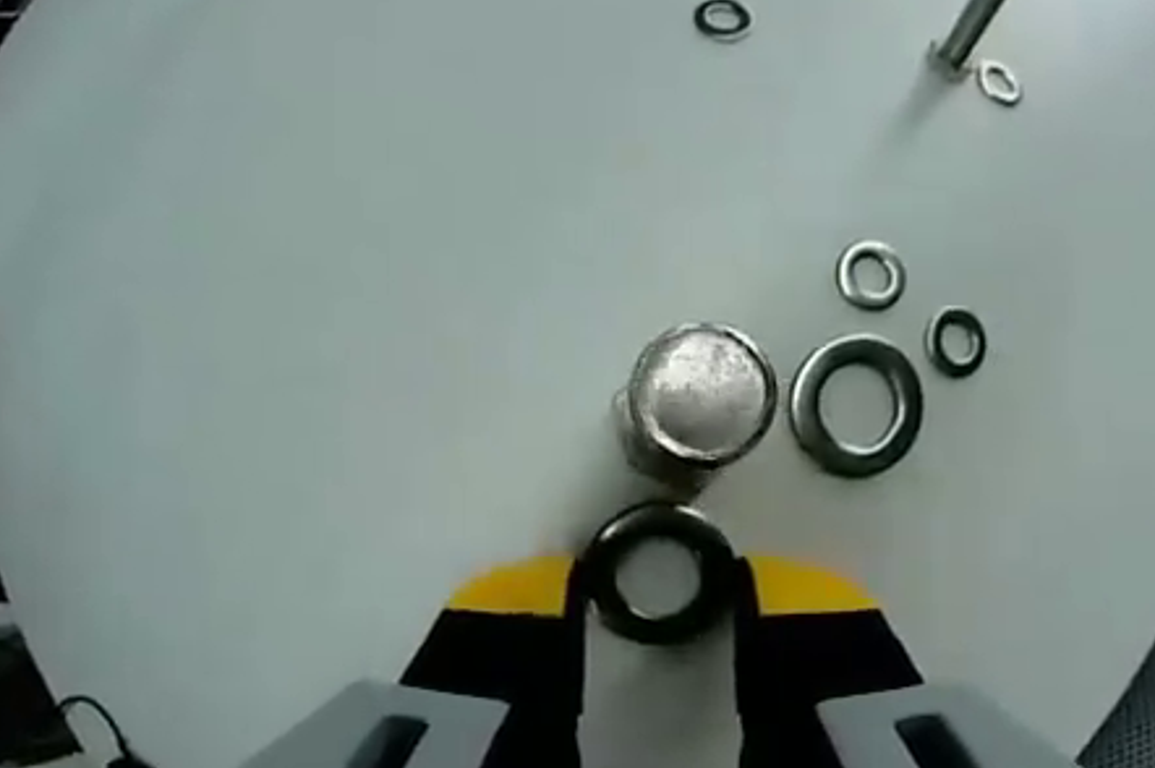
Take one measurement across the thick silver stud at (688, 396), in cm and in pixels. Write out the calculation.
Physical size ≈ 1.8 cm
Opposite edges: (652, 343), (733, 462)
Size in the image = √((733 − 652)² + (462 − 343)²) = 144 px
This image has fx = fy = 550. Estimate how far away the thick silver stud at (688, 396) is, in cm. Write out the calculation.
Depth = focal length × physical size / size in the image = 550 × 1.8 / 144 = 6.9 cm
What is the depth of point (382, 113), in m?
0.158
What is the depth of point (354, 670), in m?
0.115
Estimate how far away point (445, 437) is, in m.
0.132
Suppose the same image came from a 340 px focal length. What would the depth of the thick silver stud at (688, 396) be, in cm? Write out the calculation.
Depth = focal length × physical size / size in the image = 340 × 1.8 / 144 = 4.2 cm
